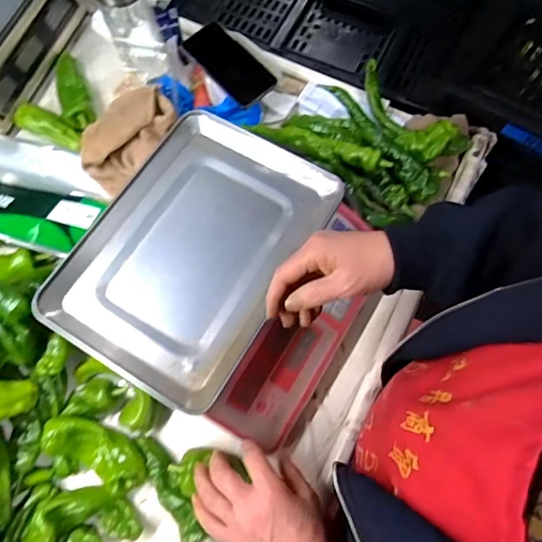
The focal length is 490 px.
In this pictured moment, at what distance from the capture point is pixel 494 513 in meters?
0.258

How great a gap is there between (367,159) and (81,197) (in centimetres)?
39.8

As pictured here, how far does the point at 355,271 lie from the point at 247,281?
0.185m

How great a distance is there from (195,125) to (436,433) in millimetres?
476

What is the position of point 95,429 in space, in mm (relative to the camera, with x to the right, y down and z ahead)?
(-204, 184, 568)

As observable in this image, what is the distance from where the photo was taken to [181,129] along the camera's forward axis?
0.634 metres

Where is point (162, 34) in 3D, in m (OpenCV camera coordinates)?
(-0.163, -0.355, 0.735)

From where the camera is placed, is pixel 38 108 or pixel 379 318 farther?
pixel 38 108

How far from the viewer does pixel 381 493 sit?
34.0 cm

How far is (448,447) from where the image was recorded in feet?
1.013

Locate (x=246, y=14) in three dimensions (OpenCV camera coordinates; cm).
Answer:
(-4.2, -44.9, 85.7)

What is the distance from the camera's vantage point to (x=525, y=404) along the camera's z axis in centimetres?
28.2

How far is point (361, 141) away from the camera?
67.1cm

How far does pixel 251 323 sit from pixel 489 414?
0.307m

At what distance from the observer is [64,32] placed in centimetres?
79.1

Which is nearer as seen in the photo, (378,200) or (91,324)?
(91,324)

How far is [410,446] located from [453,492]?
0.186 feet

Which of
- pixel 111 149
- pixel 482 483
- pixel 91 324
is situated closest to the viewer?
pixel 482 483

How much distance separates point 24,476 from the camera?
57.5 cm

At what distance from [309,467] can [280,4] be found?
2.499 ft

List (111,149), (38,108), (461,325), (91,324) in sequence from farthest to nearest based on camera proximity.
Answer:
(38,108)
(111,149)
(91,324)
(461,325)

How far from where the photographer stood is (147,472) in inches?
22.65
